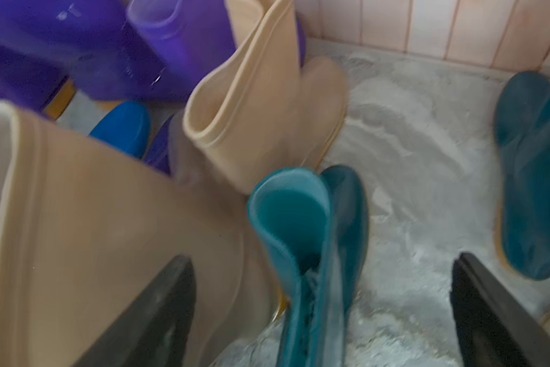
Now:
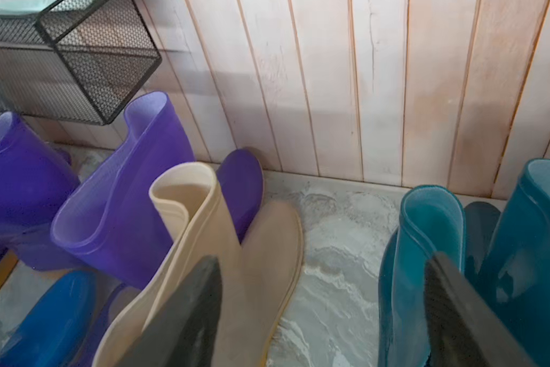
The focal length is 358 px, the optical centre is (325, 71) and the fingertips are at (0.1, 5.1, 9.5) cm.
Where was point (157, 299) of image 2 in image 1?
[237, 77]
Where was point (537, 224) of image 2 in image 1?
out of view
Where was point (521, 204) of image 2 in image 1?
out of view
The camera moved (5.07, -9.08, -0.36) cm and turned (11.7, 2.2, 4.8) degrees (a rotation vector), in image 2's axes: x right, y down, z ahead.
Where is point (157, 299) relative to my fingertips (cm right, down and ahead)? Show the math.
Match in image 1: (237, 77)
Lens distortion: small, but non-square pixels can throw off triangulation
Depth: about 24.7 cm
Right of the camera: about -11.6 cm
Down from the camera: about 14.7 cm
Offset = (right, down, depth) - fingertips = (-11.6, 14.7, 24.7) - (0.1, 5.1, 9.5) = (-11.7, 9.6, 15.2) cm
Would the fingertips close on that exact spot? no
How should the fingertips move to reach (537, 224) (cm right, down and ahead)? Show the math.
Match in image 1: out of view, so can't triangulate
Depth: about 26.5 cm
Right of the camera: about 15.8 cm
Down from the camera: about 10.6 cm
Offset = (right, down, depth) - fingertips = (15.8, 10.6, 26.5) - (0.1, 5.1, 9.5) = (15.7, 5.5, 17.0) cm
Would the fingertips close on that exact spot? no
